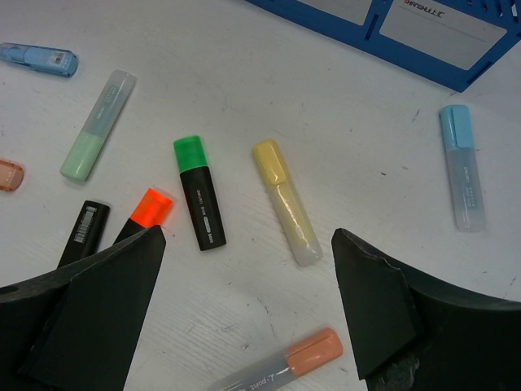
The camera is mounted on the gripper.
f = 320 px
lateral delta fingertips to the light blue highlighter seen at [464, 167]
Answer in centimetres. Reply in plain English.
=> Lining my fingers up with the light blue highlighter seen at [464, 167] takes a sideways move of 18.7 cm right.
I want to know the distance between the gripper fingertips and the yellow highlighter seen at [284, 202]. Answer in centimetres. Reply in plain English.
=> The separation between the fingertips and the yellow highlighter seen at [284, 202] measures 13.4 cm.
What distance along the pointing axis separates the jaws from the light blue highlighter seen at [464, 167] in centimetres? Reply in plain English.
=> The light blue highlighter seen at [464, 167] lies ahead of the gripper tips, along the gripper axis, by 12.0 cm.
